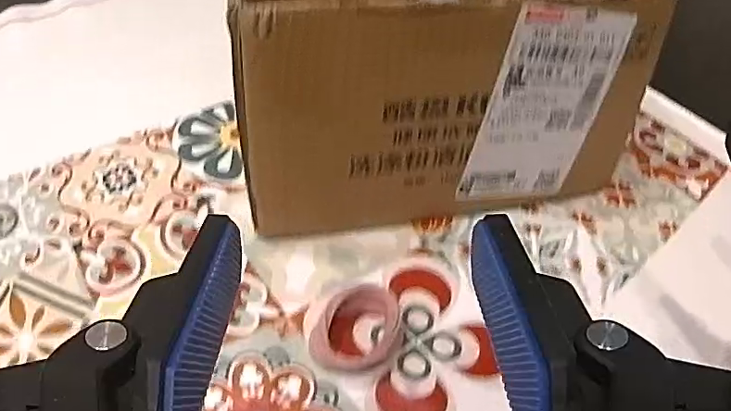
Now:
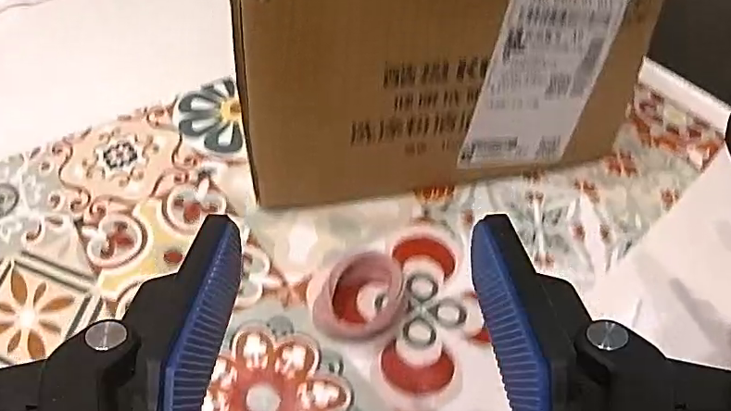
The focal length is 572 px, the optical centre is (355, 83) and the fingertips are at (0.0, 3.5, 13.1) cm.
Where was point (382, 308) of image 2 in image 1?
[378, 341]
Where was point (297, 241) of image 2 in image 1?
[295, 271]
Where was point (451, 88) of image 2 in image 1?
[451, 123]
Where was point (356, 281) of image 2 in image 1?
[352, 313]
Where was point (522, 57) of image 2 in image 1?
[522, 93]
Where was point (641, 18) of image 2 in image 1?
[643, 54]
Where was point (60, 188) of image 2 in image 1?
[59, 211]
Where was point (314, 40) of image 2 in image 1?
[313, 76]
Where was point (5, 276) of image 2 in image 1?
[3, 298]
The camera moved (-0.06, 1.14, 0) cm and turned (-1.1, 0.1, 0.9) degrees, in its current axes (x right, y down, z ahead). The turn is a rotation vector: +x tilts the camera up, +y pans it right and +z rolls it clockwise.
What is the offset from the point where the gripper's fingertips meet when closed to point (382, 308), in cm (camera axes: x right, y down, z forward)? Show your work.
Match in image 1: (378, 341)
Lens distortion: too large to triangulate
Depth: about 24.4 cm
Right of the camera: about 1.2 cm
Down from the camera: about 10.2 cm
From the fingertips = (right, down, depth) - fingertips = (1.2, 10.2, 24.4) - (0.0, 3.5, 13.1) = (1.2, 6.7, 11.3) cm
Is that point where the fingertips would close? no
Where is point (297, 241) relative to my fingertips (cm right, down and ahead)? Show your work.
Match in image 1: (295, 271)
Lens distortion: too large to triangulate
Depth: about 30.0 cm
Right of the camera: about -3.1 cm
Down from the camera: about 8.5 cm
From the fingertips = (right, down, depth) - fingertips = (-3.1, 8.5, 30.0) - (0.0, 3.5, 13.1) = (-3.1, 5.0, 16.9) cm
Is that point where the fingertips would close? no
